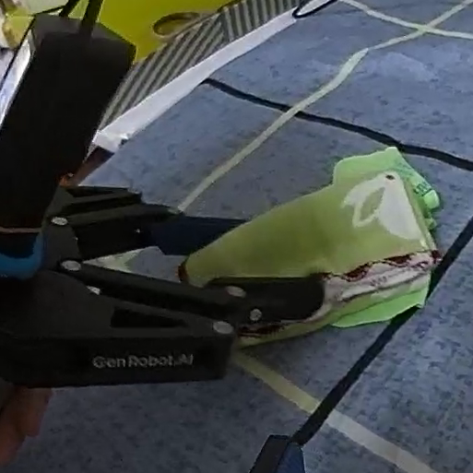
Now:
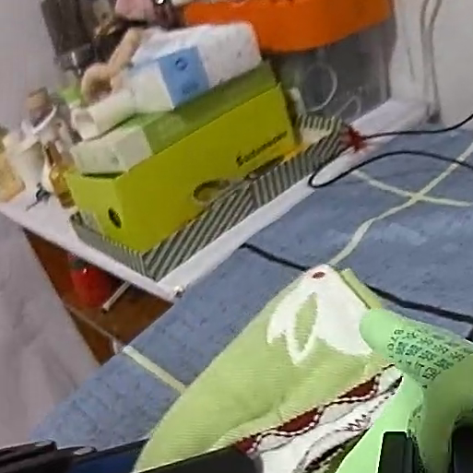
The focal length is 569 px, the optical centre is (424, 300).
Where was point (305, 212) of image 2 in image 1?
[283, 42]
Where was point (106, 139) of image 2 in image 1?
out of view
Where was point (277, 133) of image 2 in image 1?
out of view
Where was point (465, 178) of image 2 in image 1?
out of view
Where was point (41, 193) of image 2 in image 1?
out of view
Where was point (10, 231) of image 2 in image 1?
out of view
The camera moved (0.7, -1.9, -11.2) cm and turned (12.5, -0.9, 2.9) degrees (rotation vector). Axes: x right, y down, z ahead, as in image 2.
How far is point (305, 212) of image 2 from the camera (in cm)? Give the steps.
In image 1: (283, 42)
Lens distortion: too large to triangulate
Estimated depth ≈ 58.2 cm
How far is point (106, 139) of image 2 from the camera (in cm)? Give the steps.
In image 1: out of view, so can't triangulate
Estimated depth ≈ 53.9 cm
